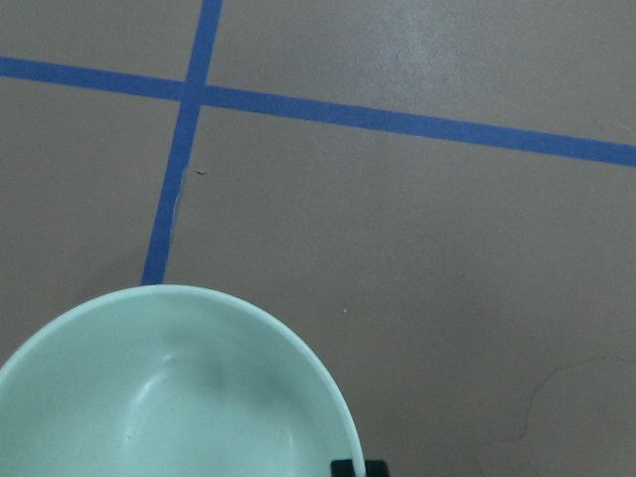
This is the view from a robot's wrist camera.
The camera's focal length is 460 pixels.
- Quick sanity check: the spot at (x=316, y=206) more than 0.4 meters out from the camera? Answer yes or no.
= No
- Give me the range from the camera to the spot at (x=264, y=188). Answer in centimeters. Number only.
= 22
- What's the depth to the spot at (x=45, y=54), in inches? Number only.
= 9
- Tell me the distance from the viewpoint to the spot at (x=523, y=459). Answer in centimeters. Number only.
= 20
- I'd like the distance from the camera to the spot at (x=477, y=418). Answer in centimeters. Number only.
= 21
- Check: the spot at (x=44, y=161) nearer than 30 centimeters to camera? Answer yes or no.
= Yes
